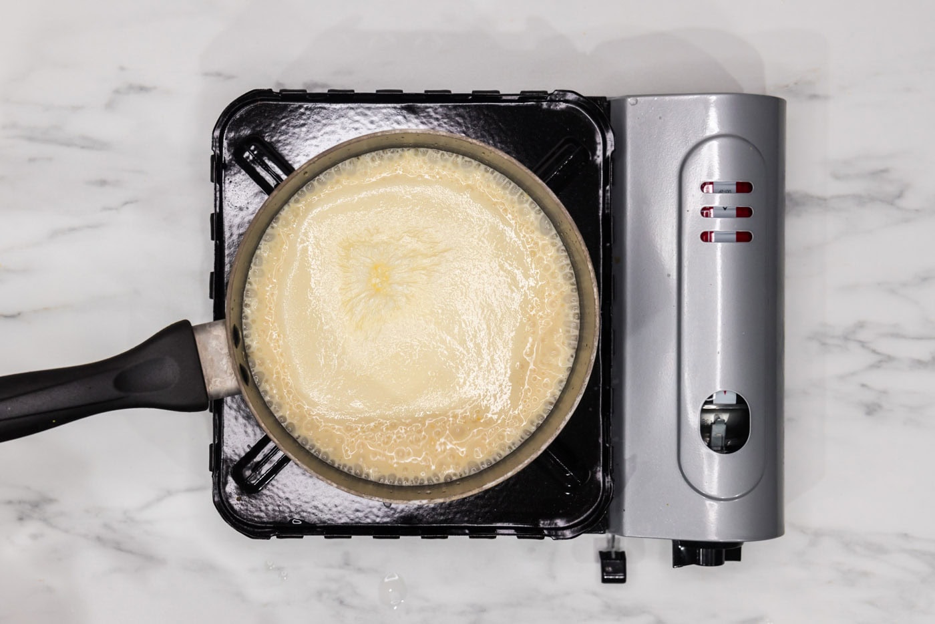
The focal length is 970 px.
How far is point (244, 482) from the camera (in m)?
0.591
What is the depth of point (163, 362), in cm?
51.0
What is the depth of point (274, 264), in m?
0.562
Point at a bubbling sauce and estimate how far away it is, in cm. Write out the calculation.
Pixel: (411, 317)
Edges: (271, 409), (549, 221)
Size in the image = sqrt((549 - 271)^2 + (409 - 221)^2) = 336 px
True size ≈ 19.5 cm
Distance = focal length * true size / size in the image = 970 * 19.5 / 336 = 56.3 cm
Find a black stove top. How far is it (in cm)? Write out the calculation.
Pixel: (498, 124)
Edges: (413, 95), (416, 532)
Size in the image = sqrt((416 - 413)^2 + (532 - 95)^2) = 437 px
True size ≈ 26.6 cm
Distance = focal length * true size / size in the image = 970 * 26.6 / 437 = 59.0 cm
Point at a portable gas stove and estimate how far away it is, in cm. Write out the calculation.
Pixel: (654, 315)
Edges: (215, 259), (781, 348)
Size in the image = sqrt((781 - 215)^2 + (348 - 259)^2) = 573 px
True size ≈ 34.8 cm
Distance = focal length * true size / size in the image = 970 * 34.8 / 573 = 58.9 cm
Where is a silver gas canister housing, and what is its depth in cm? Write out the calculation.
Pixel: (699, 322)
Edges: (699, 97), (699, 561)
Size in the image = 561 - 97 = 464 px
True size ≈ 28.4 cm
Distance = focal length * true size / size in the image = 970 * 28.4 / 464 = 59.4 cm
